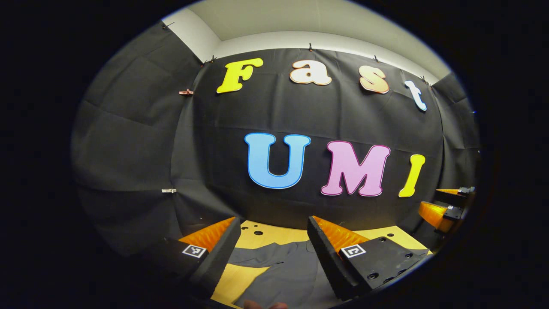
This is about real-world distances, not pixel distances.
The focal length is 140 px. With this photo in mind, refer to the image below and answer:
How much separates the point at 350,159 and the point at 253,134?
20.21 inches

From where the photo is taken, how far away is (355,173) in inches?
23.40

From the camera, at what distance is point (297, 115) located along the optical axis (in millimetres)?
664

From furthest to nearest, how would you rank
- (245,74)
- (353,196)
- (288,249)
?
(245,74), (353,196), (288,249)

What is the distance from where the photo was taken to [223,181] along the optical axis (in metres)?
0.786

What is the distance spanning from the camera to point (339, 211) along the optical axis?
0.644m

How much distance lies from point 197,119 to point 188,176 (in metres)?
0.423

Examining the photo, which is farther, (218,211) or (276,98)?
(218,211)

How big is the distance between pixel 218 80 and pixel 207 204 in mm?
955

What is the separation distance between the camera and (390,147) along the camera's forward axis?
535 mm

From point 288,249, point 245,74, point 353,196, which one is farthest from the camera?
point 245,74

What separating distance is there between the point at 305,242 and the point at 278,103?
2.827 feet

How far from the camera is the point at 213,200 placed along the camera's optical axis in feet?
2.632

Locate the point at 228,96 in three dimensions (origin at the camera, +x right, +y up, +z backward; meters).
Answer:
(-0.282, 0.422, -0.736)

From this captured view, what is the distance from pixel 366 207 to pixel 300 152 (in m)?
0.527

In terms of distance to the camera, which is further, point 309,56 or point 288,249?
point 309,56

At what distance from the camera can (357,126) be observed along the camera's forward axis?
58.7cm

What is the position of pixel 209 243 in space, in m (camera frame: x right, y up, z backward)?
(-0.053, -0.080, -0.082)

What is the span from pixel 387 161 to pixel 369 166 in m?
0.125

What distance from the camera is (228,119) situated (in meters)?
0.737

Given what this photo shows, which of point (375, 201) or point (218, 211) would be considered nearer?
point (375, 201)

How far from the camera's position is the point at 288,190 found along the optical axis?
69.1 centimetres

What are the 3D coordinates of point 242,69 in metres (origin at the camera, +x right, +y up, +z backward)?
(-0.214, 0.682, -0.740)
